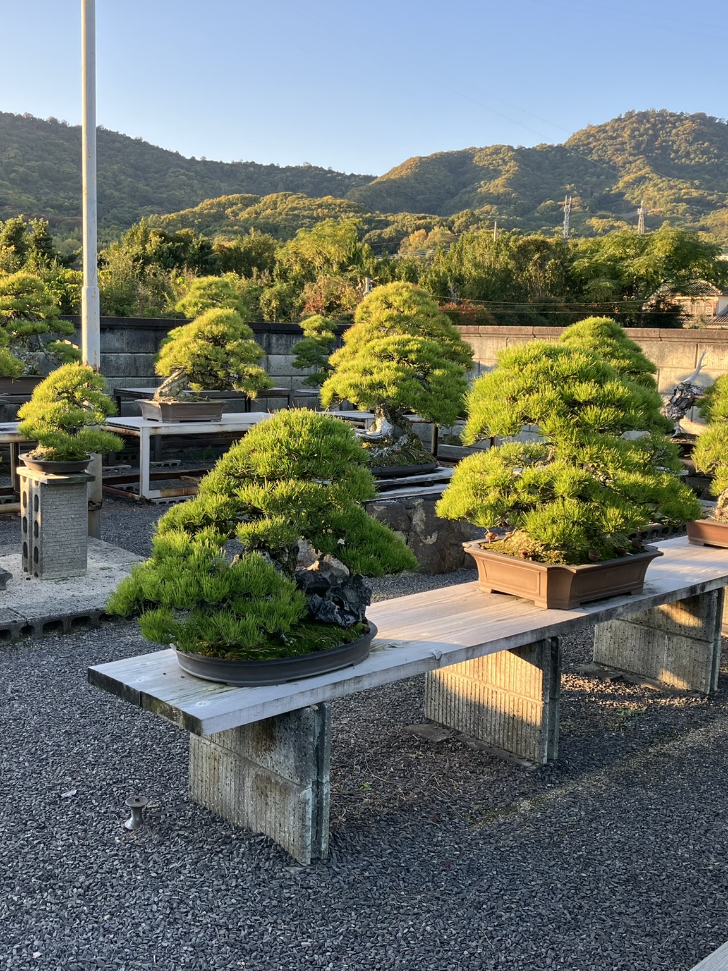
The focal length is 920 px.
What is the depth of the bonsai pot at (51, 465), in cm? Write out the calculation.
Opposite edges: (19, 457), (89, 463)
Actual span ~ 41.2 cm
Span in the image = sqrt((89 - 19)**2 + (463 - 457)**2) = 70 px
Distance from the camera = focal length * actual span / span in the image = 920 * 41.2 / 70 = 541.5 cm
